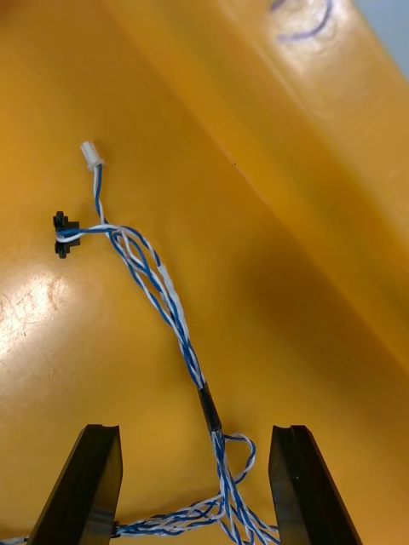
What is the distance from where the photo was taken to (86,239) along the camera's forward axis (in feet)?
0.404

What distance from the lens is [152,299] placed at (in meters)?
0.126

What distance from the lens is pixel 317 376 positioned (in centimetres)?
13.3

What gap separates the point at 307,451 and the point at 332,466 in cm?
6.7

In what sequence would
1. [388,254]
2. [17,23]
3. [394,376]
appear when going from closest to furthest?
[388,254] < [17,23] < [394,376]

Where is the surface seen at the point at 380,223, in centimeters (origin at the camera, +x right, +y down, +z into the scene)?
(3.7, -1.0, 6.8)

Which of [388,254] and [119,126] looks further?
[119,126]

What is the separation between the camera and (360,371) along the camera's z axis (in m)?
0.133

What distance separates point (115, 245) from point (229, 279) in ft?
0.143

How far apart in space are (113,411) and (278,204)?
10.3cm

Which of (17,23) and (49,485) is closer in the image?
(17,23)

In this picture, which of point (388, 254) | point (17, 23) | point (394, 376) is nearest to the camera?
point (388, 254)

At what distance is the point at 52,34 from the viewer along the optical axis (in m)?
0.111

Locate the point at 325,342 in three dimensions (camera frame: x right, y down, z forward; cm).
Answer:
(5.0, 2.7, 13.0)

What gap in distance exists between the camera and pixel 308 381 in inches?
5.25

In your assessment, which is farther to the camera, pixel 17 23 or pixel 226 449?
pixel 226 449

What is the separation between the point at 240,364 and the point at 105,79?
0.374ft

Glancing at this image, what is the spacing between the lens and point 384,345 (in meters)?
0.129

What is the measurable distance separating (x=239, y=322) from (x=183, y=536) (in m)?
0.103

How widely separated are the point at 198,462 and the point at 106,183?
0.119m

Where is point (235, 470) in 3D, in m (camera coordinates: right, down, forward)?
(0.016, 0.084, 0.142)

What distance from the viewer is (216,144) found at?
11.6 cm

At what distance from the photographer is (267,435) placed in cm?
13.8
